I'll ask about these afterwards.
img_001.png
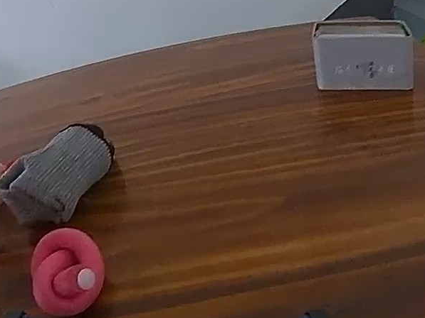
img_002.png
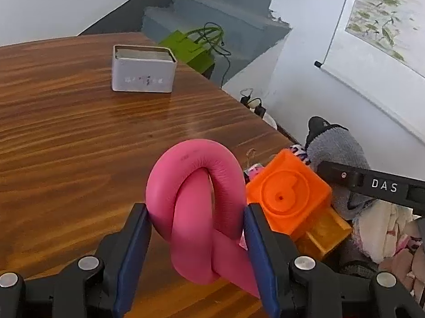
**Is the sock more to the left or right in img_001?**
left

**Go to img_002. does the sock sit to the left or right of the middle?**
right

